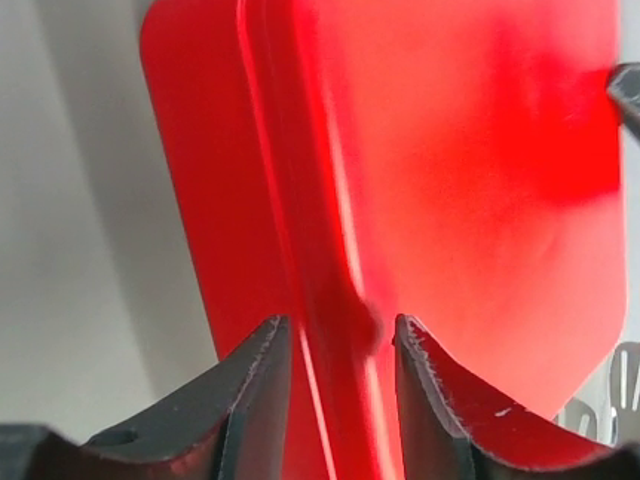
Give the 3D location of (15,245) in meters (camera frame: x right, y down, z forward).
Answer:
(-0.082, 0.002, 0.157)

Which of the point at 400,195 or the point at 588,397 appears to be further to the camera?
the point at 588,397

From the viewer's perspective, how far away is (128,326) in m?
0.18

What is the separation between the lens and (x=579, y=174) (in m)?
0.22

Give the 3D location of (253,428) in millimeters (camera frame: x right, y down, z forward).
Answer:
(-10, 29, 88)

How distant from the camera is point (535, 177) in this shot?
200 mm

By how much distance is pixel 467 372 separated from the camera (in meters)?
0.10

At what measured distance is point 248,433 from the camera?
3.33 inches

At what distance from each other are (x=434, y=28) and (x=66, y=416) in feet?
0.50

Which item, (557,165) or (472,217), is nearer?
(472,217)

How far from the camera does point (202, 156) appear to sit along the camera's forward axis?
0.545 feet

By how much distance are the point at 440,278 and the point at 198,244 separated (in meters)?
0.08

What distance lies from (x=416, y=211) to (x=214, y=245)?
0.205ft

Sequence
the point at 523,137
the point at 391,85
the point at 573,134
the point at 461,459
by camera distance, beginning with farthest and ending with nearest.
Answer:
the point at 573,134 > the point at 523,137 > the point at 391,85 > the point at 461,459

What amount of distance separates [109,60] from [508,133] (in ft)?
0.41

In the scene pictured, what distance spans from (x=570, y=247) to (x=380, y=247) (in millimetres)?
111

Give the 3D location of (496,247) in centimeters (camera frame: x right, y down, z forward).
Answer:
(5.7, 0.2, 18.4)

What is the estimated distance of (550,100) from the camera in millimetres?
204

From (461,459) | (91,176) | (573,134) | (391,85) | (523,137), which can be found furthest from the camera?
(573,134)

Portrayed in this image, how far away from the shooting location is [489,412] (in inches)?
3.24

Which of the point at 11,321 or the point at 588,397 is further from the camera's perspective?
the point at 588,397

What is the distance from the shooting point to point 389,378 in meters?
0.15
